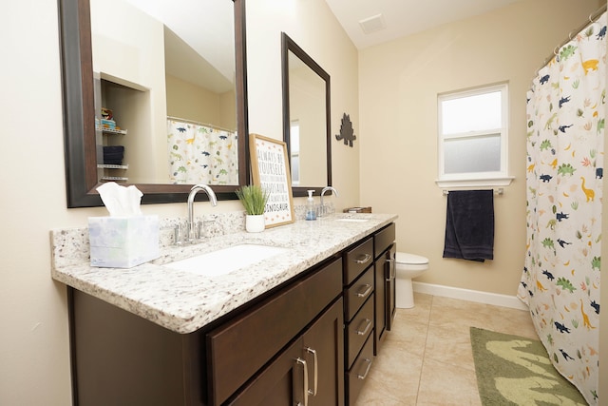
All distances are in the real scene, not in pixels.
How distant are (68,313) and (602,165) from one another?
208 cm

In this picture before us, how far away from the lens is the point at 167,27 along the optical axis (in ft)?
3.25

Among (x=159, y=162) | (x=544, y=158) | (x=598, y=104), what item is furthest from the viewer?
(x=544, y=158)

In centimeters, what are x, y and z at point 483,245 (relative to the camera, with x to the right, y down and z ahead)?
(161, 38, 234)

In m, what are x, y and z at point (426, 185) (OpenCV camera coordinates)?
(1.21, -0.17, 2.59)

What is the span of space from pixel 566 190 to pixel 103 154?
2172mm

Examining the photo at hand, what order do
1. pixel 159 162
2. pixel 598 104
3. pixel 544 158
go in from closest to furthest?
pixel 159 162 → pixel 598 104 → pixel 544 158

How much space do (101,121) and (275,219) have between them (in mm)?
861

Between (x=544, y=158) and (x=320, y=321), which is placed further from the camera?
(x=544, y=158)

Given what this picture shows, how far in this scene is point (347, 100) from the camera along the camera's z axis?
2598 mm

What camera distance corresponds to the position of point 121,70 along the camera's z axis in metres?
0.84

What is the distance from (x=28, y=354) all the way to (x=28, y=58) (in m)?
0.71

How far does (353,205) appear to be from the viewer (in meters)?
2.80

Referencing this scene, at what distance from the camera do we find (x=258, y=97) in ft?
4.67

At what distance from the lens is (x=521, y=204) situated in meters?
2.23

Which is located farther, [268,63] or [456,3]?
[456,3]

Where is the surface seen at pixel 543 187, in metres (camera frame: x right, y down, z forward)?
(1.57, -0.10, 1.71)

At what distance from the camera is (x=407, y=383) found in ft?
4.71

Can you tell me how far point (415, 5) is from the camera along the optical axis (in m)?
2.20

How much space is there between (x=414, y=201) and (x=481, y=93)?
1149 millimetres

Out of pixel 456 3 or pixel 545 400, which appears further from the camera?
pixel 456 3

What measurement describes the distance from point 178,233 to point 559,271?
6.67ft

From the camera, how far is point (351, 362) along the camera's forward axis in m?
1.10
